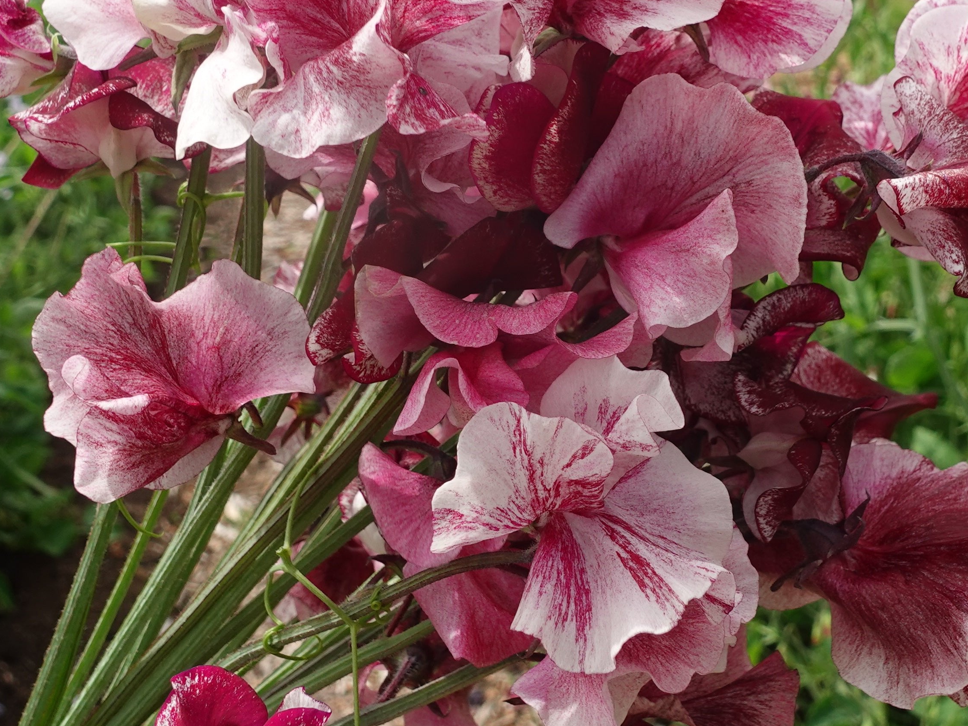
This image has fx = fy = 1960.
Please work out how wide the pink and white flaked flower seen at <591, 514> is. 43 millimeters
